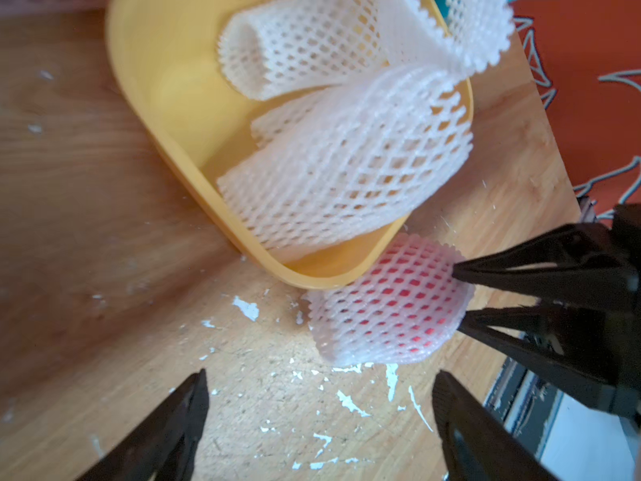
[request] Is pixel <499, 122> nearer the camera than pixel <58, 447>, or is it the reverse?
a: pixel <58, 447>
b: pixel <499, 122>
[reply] a: pixel <58, 447>
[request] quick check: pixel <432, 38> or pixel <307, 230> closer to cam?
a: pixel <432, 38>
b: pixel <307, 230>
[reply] a: pixel <432, 38>
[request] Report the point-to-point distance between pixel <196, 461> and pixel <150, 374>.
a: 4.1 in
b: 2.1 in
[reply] b: 2.1 in
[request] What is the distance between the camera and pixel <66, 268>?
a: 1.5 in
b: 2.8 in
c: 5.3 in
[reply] c: 5.3 in
